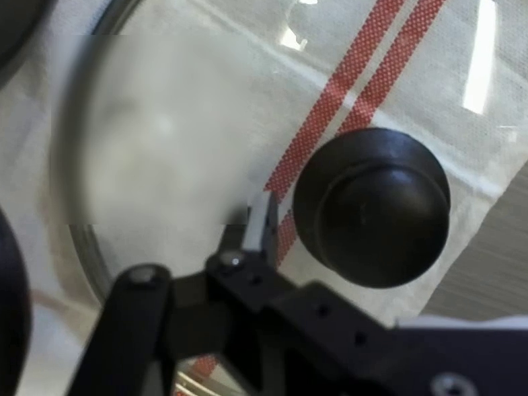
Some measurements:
Query: The dark round knob would linger in the frame longest under a pan in which direction, left or right?
Result: right
Query: From the camera's own point of view, is the dark round knob toward its right or left?
Result: right
